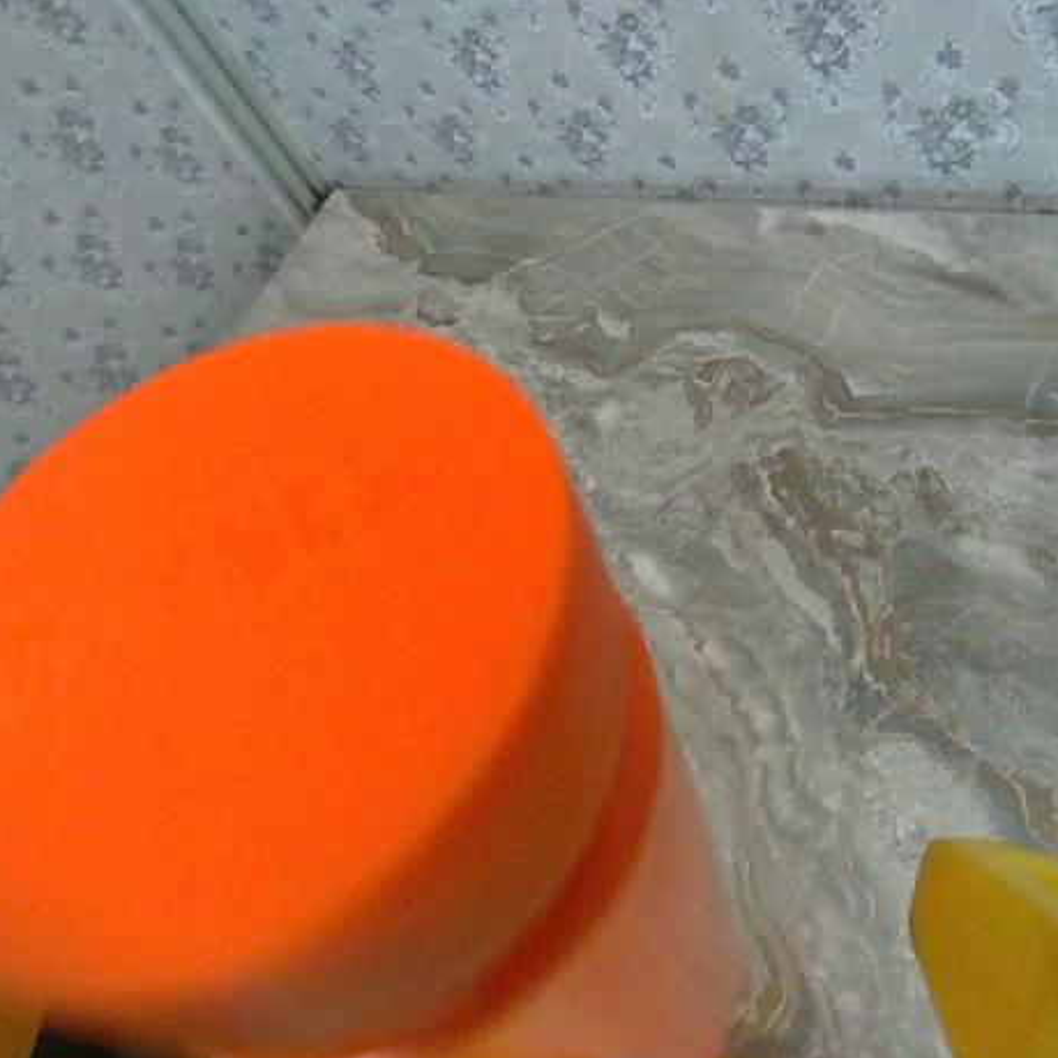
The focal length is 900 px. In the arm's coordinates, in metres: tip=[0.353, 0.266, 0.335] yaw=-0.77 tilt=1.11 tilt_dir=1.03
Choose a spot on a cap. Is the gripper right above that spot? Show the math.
Cap: at (217, 688)
Going straight down, the gripper lands at: (485, 890)
Gap right in the picture ≈ 0.006 m (measured parallel to the ground, though from here the point appears left of the landing spot)
Gap up in the picture ≈ 0.000 m
Picture right, in the arm's axes = (cos(yaw), sin(yaw)) = (cos(-0.77), sin(-0.77)) = (0.718, -0.696)
Picture up, in the arm's axes = (-sin(yaw), cos(yaw)) = (0.696, 0.718)
Move = gap right × picture right + gap up × picture up = 0.006 × (0.718, -0.696) + 0.000 × (0.696, 0.718) = (0.004, -0.004) m
Goal = tip + move = (0.353, 0.266) + (0.004, -0.004) = (0.357, 0.262) m
Length of the move = √(0.004² + (-0.004)²) = 0.006 m
Lined up (within 0.02 m)? 0.006 < 0.02, so yes
